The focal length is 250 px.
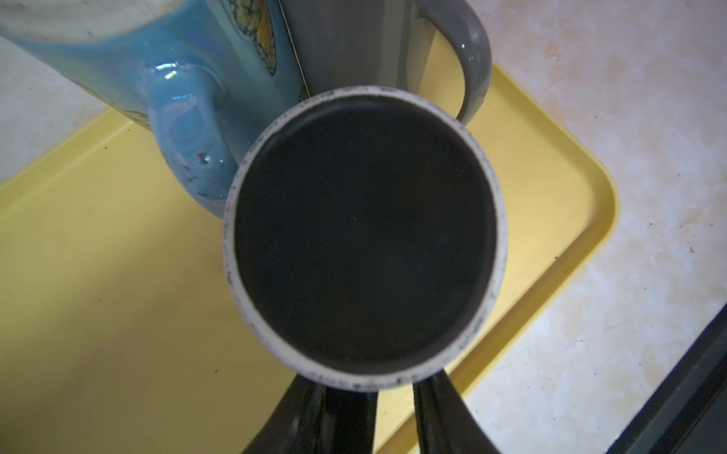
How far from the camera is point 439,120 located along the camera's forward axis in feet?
0.232

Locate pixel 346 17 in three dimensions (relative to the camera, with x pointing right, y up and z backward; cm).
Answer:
(-0.8, 7.1, -9.7)

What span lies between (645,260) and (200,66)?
264mm

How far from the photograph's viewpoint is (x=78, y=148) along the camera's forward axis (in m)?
0.169

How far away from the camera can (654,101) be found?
18.8 centimetres

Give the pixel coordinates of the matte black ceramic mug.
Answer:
[362,235]

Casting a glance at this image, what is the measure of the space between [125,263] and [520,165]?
26.6cm

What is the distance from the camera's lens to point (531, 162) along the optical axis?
0.174 meters

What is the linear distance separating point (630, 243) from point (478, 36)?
0.173 m

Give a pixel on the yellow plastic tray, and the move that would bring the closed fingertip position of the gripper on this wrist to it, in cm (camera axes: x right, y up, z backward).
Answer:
(117,275), offset (-15.7, 1.6, -6.5)

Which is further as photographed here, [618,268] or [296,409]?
[618,268]

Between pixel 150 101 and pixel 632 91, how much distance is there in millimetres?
293

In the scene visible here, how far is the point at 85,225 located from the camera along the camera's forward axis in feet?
0.538

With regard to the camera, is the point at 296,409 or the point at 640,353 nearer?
the point at 296,409

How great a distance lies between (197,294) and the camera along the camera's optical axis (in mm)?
158

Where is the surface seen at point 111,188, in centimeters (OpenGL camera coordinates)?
(-17.1, 1.7, -16.8)

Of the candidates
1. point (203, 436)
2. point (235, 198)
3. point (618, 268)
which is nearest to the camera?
point (235, 198)

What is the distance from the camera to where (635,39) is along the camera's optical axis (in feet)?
0.647

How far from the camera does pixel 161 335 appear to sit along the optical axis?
154mm
